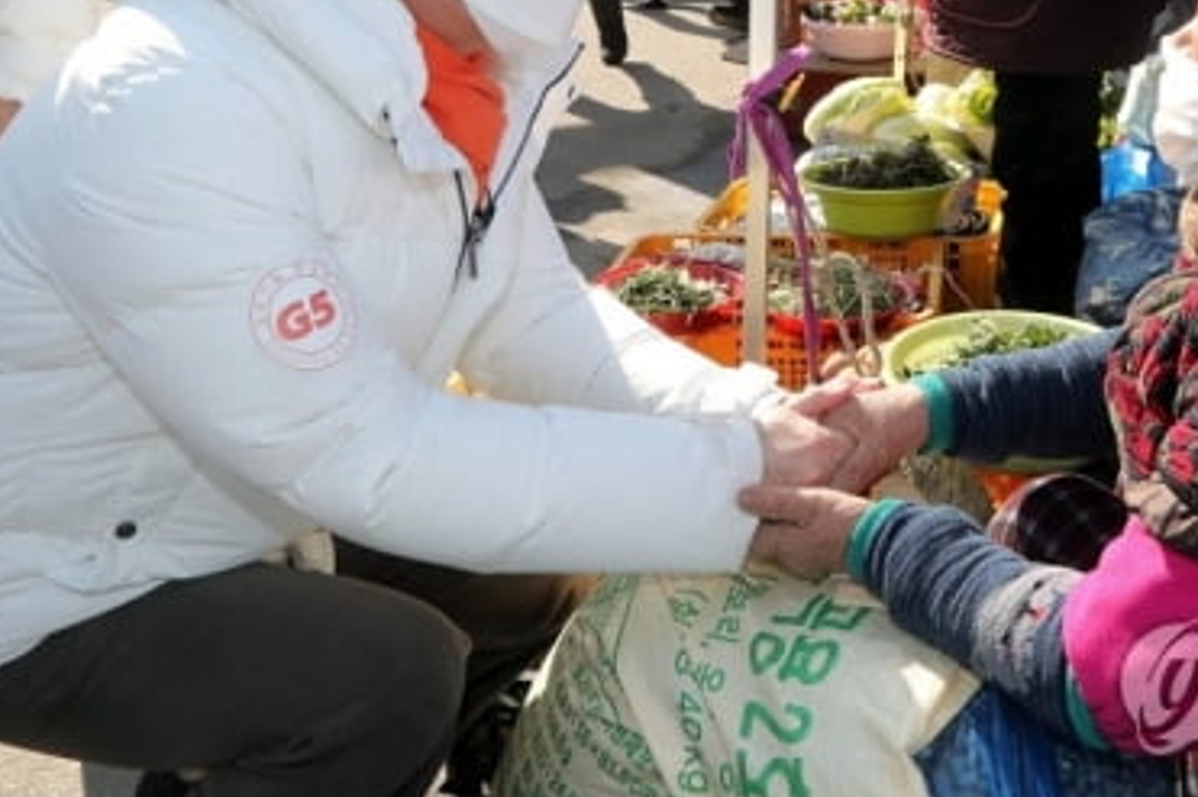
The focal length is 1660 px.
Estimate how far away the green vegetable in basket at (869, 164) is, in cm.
366.8
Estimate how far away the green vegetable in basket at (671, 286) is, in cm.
307.4
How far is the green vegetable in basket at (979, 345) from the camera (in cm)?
281.5
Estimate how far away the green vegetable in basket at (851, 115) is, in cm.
451.6
